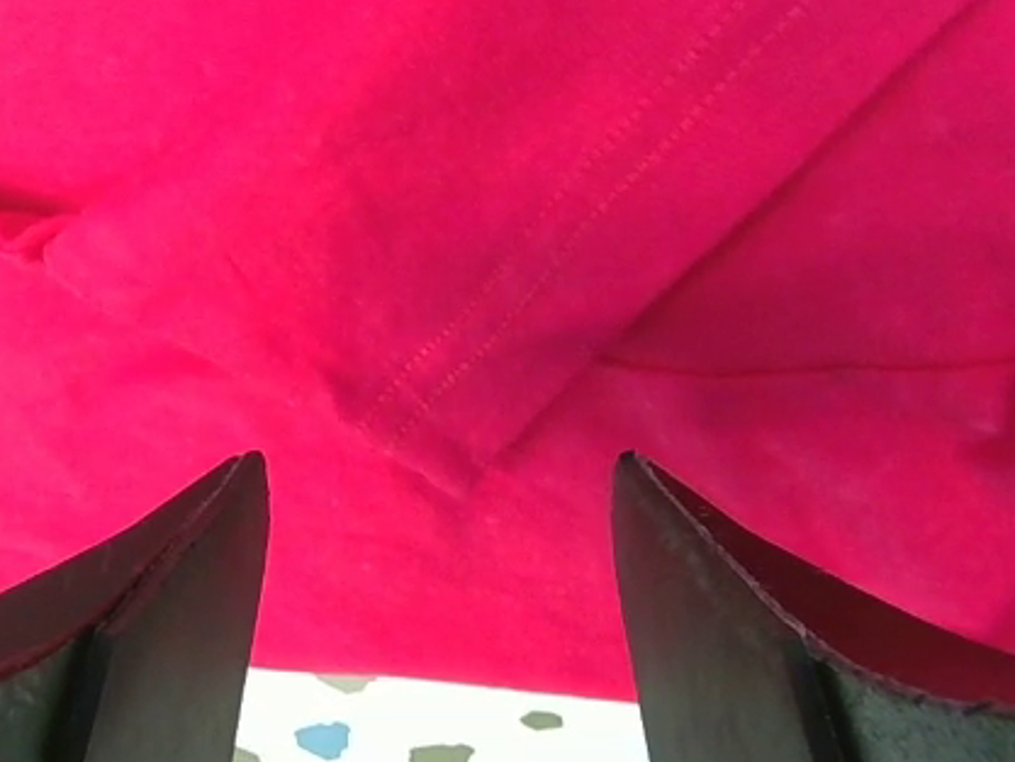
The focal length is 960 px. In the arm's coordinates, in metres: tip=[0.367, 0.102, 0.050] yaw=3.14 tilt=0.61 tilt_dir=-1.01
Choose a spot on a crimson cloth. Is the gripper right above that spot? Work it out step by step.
Crimson cloth: at (439, 137)
Where the gripper would land: (507, 394)
Offset right in the picture ≈ -0.013 m
Offset up in the picture ≈ 0.047 m
Picture right, in the arm's axes = (cos(yaw), sin(yaw)) = (cos(3.14), sin(3.14)) = (-1.000, 0.002)
Picture up, in the arm's axes = (-sin(yaw), cos(yaw)) = (-0.002, -1.000)
Move = offset right * picture right + offset up * picture up = -0.013 * (-1.000, 0.002) + 0.047 * (-0.002, -1.000) = (0.013, -0.047) m
Target = tip + move = (0.367, 0.102) + (0.013, -0.047) = (0.380, 0.055) m
Distance to move = sqrt(0.013^2 + (-0.047)^2) = 0.049 m
Lined up (within 0.02 m)? 0.049 >= 0.02, so no
